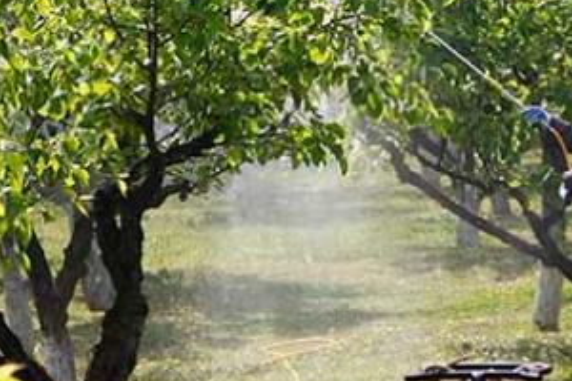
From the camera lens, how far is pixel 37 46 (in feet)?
55.0

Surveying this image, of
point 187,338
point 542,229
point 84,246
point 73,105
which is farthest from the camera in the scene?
point 187,338

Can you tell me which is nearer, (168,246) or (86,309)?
(86,309)

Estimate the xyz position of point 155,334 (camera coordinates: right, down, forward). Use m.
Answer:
(-1.54, 1.70, 42.71)

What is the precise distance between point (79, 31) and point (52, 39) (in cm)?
41

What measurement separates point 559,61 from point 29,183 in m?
14.4

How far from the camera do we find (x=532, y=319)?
39.4m

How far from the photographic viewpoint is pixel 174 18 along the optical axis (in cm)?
1748

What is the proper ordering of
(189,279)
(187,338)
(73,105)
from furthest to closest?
1. (189,279)
2. (187,338)
3. (73,105)

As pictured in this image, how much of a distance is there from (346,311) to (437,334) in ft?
19.5

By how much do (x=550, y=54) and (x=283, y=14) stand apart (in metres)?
14.1

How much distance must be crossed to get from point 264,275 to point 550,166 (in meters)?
20.7

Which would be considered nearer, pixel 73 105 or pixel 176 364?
pixel 73 105

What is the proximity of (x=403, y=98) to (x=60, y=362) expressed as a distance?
29.8 feet

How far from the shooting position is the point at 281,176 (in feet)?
240

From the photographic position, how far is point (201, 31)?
57.0 ft

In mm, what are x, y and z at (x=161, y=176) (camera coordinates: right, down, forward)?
(-649, -74, 18764)

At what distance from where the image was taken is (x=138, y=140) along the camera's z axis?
1890 cm

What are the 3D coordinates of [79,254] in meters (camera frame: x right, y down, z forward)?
(-1.54, 0.47, 26.87)

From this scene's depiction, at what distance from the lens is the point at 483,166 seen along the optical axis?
33.6 meters

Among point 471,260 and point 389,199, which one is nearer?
point 471,260

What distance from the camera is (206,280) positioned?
52498 mm

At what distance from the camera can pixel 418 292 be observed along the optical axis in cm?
4731
